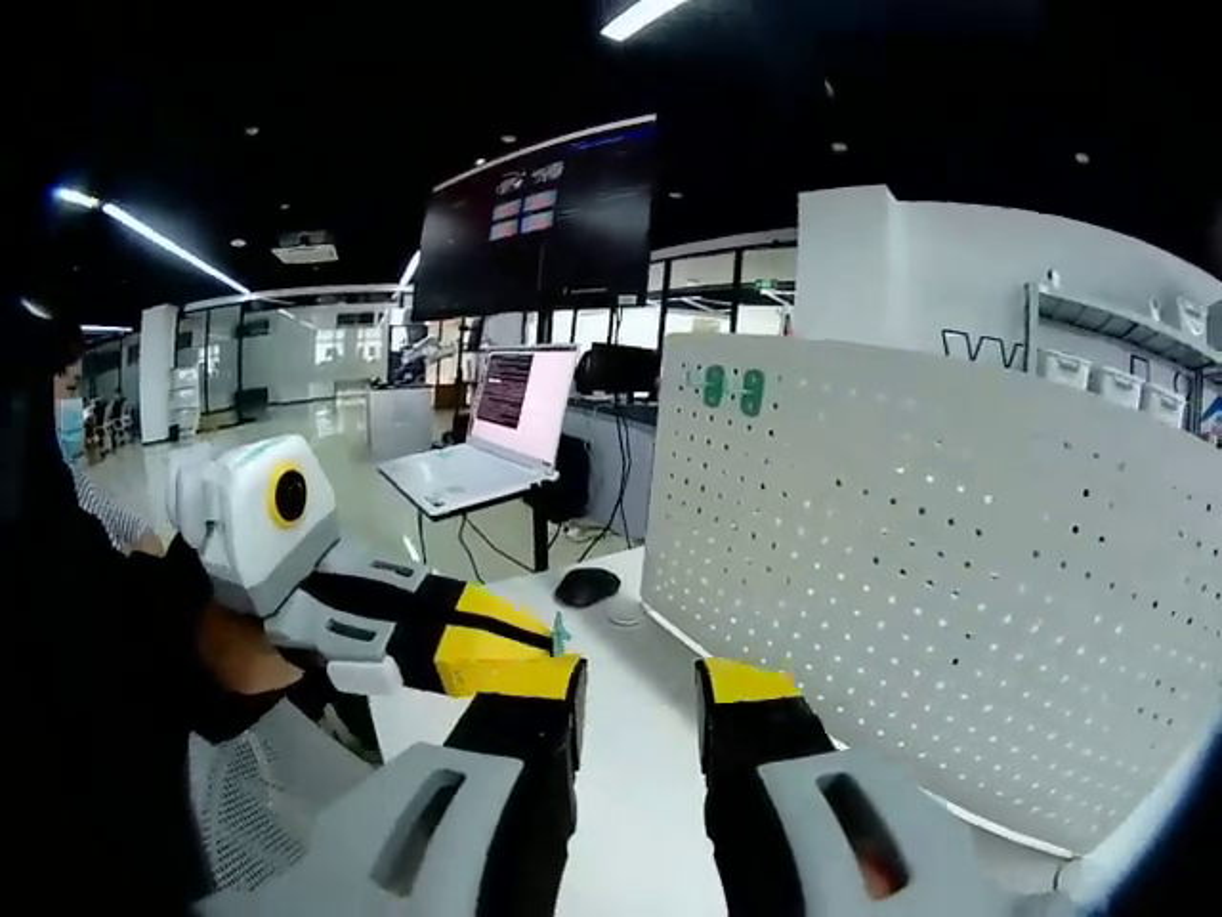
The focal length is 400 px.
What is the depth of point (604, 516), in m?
2.734
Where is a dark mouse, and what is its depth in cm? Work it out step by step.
Pixel: (583, 587)
Opposite edges: (558, 587), (619, 587)
Size in the image = 619 - 558 = 61 px
Actual size ~ 9.0 cm
Depth = focal length * actual size / size in the image = 400 * 9.0 / 61 = 59.0 cm
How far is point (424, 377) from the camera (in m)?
4.096
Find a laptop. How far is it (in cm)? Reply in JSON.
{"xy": [506, 457], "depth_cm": 81.5}
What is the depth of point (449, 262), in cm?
72.3
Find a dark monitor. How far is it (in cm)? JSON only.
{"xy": [541, 228], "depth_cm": 60.2}
